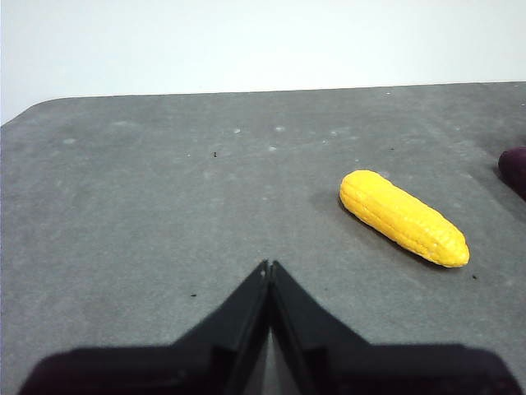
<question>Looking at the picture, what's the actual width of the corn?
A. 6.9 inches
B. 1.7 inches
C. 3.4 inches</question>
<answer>B.</answer>
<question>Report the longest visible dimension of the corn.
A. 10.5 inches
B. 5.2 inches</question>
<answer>B.</answer>
